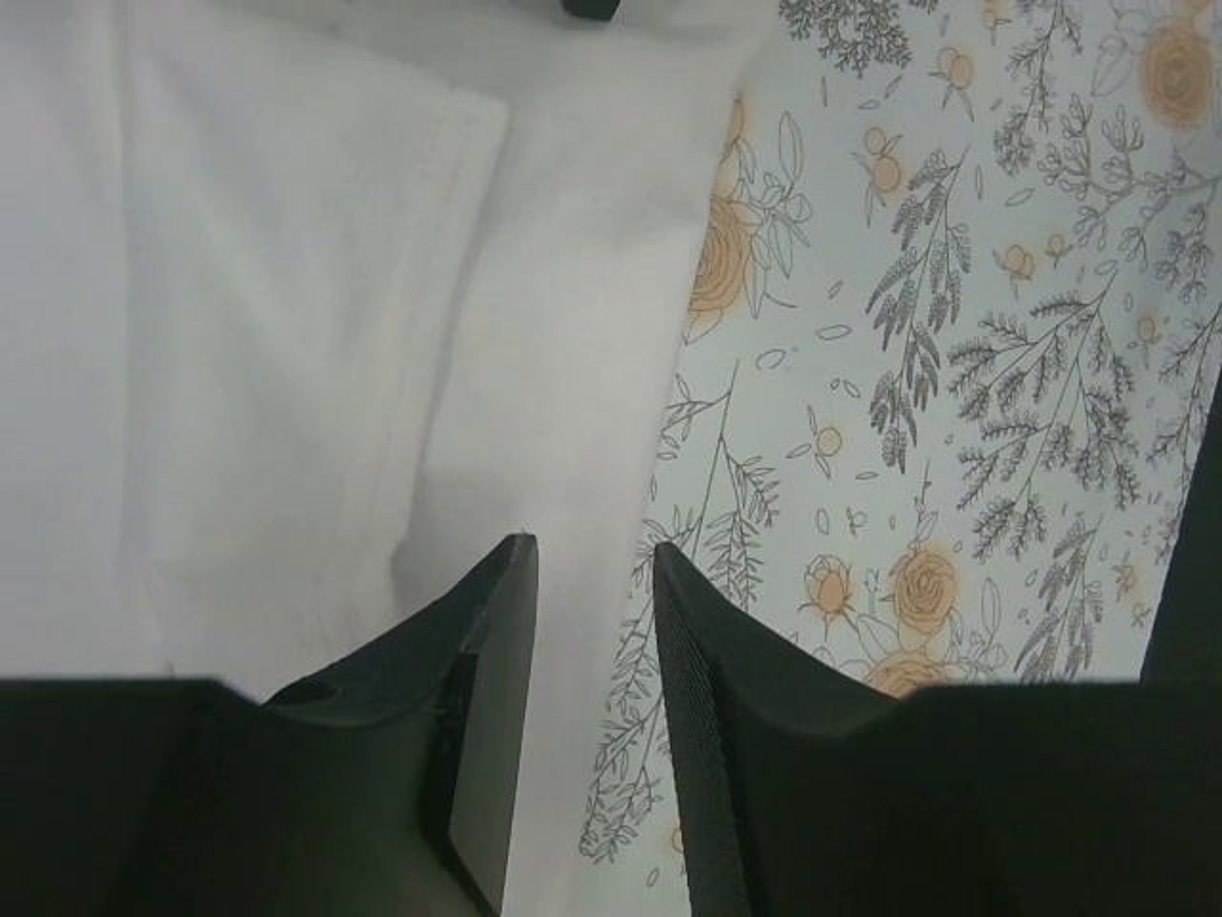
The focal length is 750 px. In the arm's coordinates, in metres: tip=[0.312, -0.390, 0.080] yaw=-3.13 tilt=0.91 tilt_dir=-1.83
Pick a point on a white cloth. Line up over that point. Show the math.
White cloth: at (231, 277)
Going straight down, the gripper lands at: (517, 526)
Gap right in the image ≈ -0.072 m
Gap up in the image ≈ 0.063 m
Image right, in the arm's axes = (cos(yaw), sin(yaw)) = (cos(-3.13), sin(-3.13)) = (-1.000, -0.012)
Image up, in the arm's axes = (-sin(yaw), cos(yaw)) = (0.012, -1.000)
Move = gap right × image right + gap up × image up = -0.072 × (-1.000, -0.012) + 0.063 × (0.012, -1.000) = (0.073, -0.062) m
New position = tip + move = (0.312, -0.390) + (0.073, -0.062) = (0.385, -0.452) m
Distance to move = √(0.073² + (-0.062)²) = 0.096 m
Lined up before the move (within 0.02 m)? 0.096 ≥ 0.02, so no
